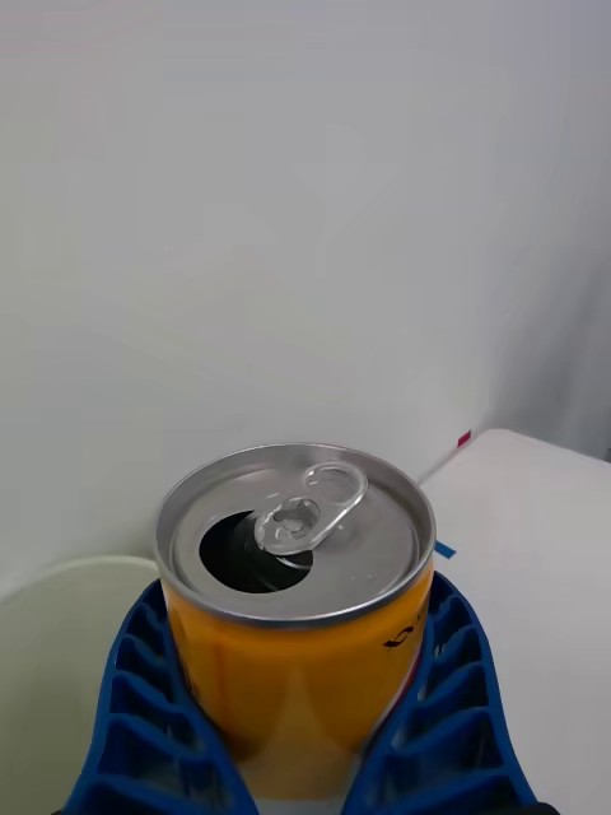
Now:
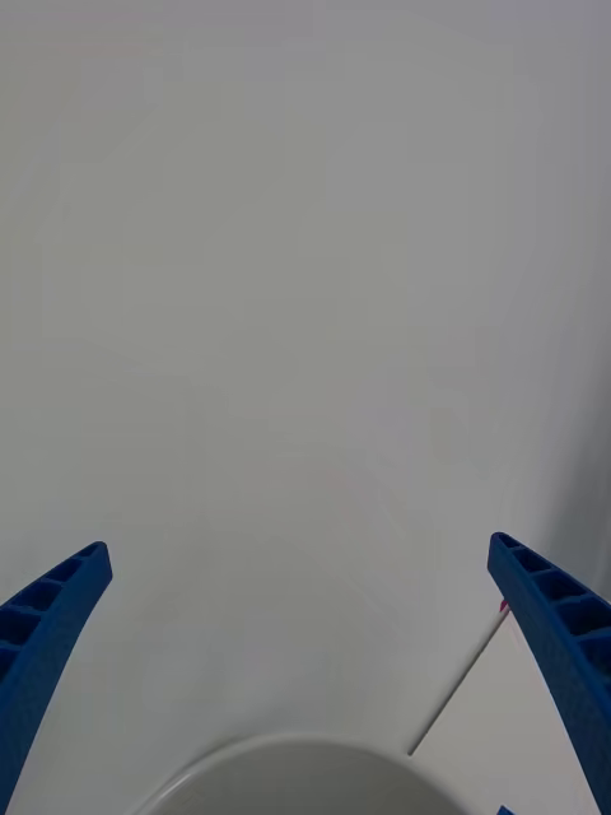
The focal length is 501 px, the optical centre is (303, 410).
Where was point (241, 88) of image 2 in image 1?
[256, 101]
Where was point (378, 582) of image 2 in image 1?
[349, 385]
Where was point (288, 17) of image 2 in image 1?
[278, 61]
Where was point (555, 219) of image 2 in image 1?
[482, 147]
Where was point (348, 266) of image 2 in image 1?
[318, 187]
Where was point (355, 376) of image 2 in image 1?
[326, 251]
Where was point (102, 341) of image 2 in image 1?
[199, 225]
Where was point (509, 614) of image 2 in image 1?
[465, 448]
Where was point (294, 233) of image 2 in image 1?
[286, 171]
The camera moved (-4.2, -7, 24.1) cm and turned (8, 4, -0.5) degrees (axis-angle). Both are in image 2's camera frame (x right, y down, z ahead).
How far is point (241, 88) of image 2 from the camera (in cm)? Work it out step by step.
Match in image 1: (256, 101)
Lens distortion: small
Without the rotation = (256, 101) rotated by (-8, -4, 0.5) degrees = (227, 188)
Parallax in y = 188 − 88 = 100 px
Pixels from centre = 188 − 410 = -222 px
Depth = (focal length × move down − pixels from centre × move ahead) ÷ parallax = (501 × (-7) − (-222) × 24.1) ÷ 100 = (-3507 − (-5350.2)) ÷ 100 = 1843.2 ÷ 100 = 18.4 cm
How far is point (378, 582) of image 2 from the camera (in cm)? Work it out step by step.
Match in image 1: (349, 385)
Lens distortion: small
Without the rotation = (349, 385) rotated by (-8, -4, 0.5) degrees = (314, 455)
Parallax in y = 455 − 582 = -127 px
Pixels from centre = 455 − 410 = 45 px
Depth = (focal length × move down − pixels from centre × move ahead) ÷ parallax = (501 × (-7) − 45 × 24.1) ÷ (-127) = (-3507 − 1084.5) ÷ (-127) = -4591.5 ÷ (-127) = 36.2 cm
